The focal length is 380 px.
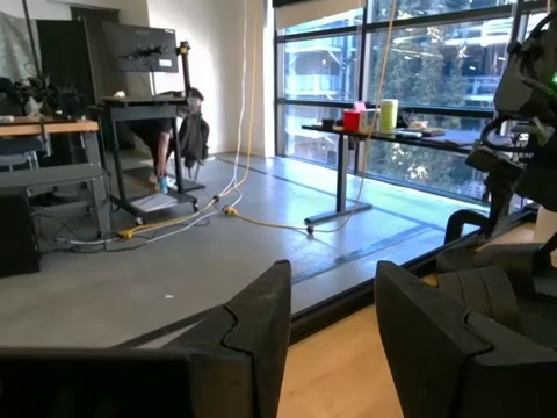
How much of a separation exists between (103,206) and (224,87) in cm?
305.3

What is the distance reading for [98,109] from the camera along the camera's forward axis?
292.4cm

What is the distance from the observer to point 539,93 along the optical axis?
346 millimetres

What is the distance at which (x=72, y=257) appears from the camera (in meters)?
2.67

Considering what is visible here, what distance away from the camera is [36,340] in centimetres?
178.7

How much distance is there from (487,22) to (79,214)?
391.2cm

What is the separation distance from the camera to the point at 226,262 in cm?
253.5

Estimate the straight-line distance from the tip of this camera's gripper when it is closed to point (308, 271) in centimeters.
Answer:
232.4

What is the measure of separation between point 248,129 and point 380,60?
7.226ft

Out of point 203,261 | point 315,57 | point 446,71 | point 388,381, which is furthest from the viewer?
point 315,57

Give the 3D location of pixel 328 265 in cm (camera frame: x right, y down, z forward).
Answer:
(33.5, 37.1, 246.1)

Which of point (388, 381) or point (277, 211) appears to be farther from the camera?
point (277, 211)

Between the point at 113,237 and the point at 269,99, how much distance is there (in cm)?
332.8

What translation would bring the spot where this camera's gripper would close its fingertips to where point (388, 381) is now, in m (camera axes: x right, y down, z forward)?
(0.079, 0.130, 0.212)

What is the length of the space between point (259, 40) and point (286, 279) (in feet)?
18.75

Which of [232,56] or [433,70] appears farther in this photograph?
[232,56]

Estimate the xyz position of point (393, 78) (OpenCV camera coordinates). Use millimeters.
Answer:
(1307, -1474, 4180)

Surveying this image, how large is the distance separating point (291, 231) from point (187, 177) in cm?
182.3

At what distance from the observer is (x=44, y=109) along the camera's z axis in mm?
2830

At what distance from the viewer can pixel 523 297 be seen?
398 mm

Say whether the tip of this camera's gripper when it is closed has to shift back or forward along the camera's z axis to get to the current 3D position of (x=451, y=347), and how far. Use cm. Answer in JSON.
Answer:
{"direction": "back", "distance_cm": 5.0}

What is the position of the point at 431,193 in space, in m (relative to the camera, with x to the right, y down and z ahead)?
(1.640, -0.168, 3.942)

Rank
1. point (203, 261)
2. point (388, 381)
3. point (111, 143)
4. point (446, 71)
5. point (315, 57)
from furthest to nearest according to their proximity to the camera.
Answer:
point (315, 57)
point (446, 71)
point (111, 143)
point (203, 261)
point (388, 381)

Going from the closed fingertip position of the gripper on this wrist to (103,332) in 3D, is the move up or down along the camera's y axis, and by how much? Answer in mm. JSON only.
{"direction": "down", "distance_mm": 574}

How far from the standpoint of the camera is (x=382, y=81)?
413.4 cm

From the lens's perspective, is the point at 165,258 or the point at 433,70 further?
the point at 433,70

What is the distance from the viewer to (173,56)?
2607mm
